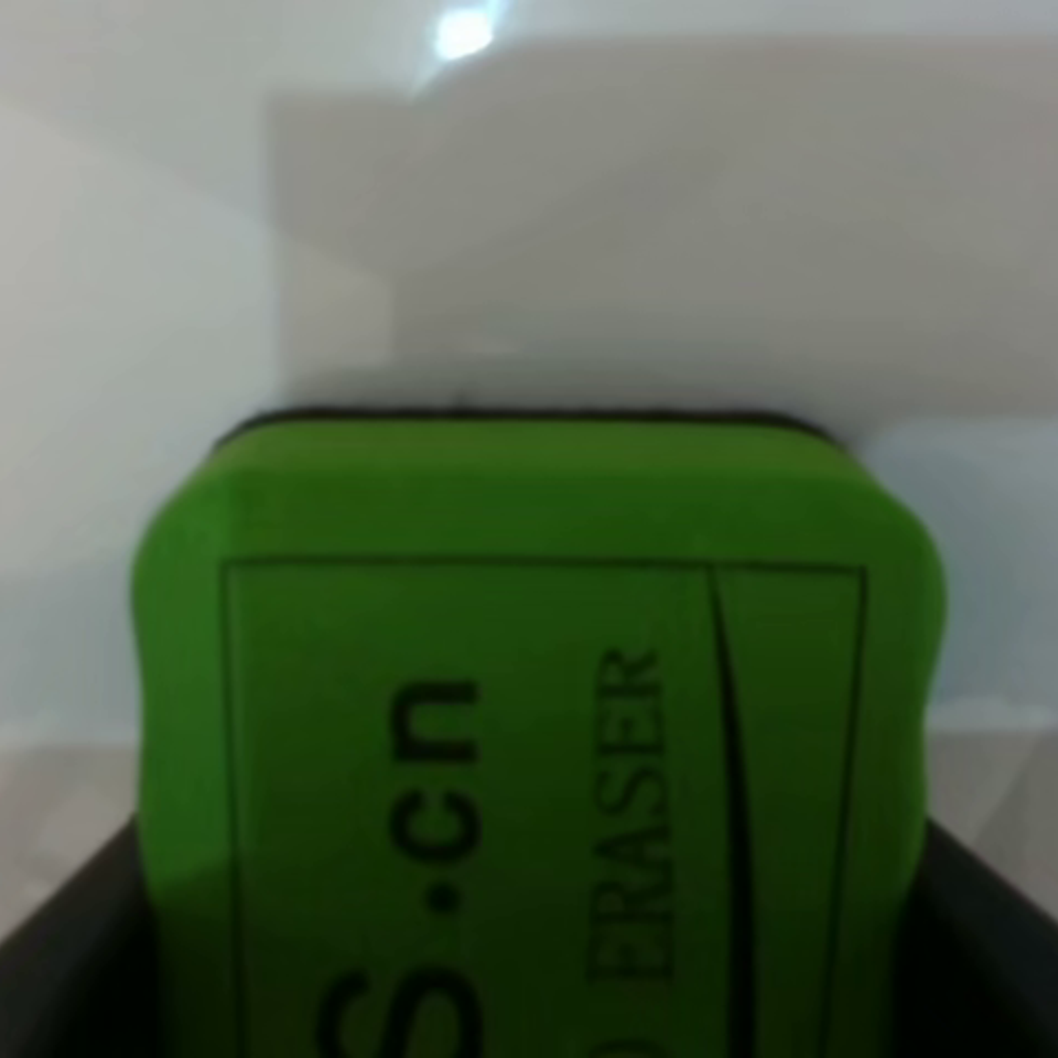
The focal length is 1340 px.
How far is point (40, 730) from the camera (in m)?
0.126
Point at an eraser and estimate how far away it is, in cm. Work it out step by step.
Pixel: (538, 730)
Edge pixels: (144, 736), (924, 736)
Span in pixels = 924 - 144 = 780 px
True span ≈ 5.5 cm
Distance from the camera = focal length · true span / span in pixels = 1340 · 5.5 / 780 = 9.4 cm
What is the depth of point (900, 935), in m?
0.100
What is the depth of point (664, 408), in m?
0.115
